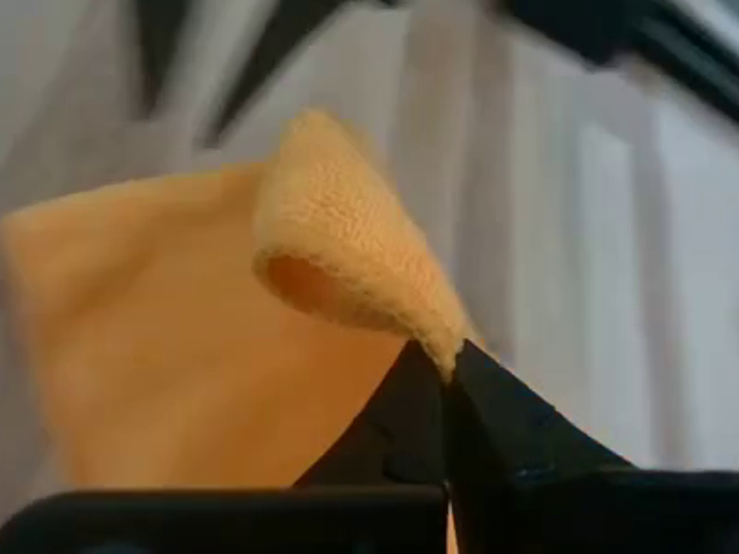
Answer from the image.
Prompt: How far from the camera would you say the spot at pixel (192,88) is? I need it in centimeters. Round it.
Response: It's roughly 23cm from the lens.

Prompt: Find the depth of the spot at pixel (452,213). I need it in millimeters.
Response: That's 278mm.

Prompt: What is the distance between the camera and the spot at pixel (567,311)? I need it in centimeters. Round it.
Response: About 29cm from the camera.

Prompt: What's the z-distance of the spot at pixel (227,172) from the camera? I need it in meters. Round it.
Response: About 0.21m from the camera.

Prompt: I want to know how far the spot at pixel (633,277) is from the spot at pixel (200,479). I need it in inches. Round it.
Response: 10in

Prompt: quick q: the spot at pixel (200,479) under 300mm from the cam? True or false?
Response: True.

